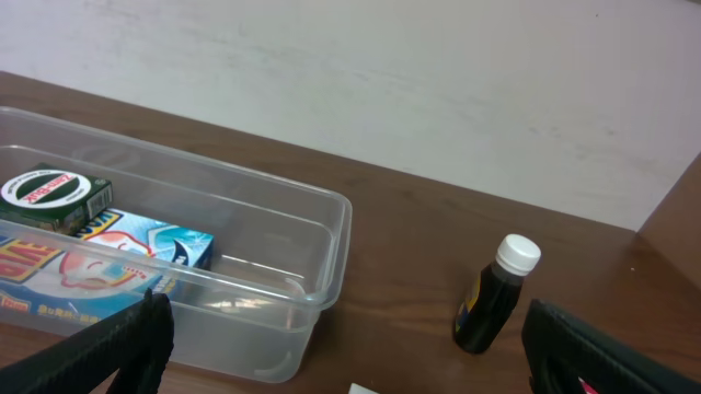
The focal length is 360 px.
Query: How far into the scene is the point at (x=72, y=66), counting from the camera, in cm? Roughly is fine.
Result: approximately 56 cm
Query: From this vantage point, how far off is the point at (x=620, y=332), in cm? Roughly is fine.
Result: approximately 40 cm
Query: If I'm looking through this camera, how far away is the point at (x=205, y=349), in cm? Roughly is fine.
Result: approximately 23 cm
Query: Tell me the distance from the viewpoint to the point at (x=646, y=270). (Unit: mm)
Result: approximately 539 mm
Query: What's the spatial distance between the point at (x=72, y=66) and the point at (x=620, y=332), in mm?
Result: approximately 849 mm
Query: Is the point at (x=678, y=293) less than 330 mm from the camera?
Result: nope
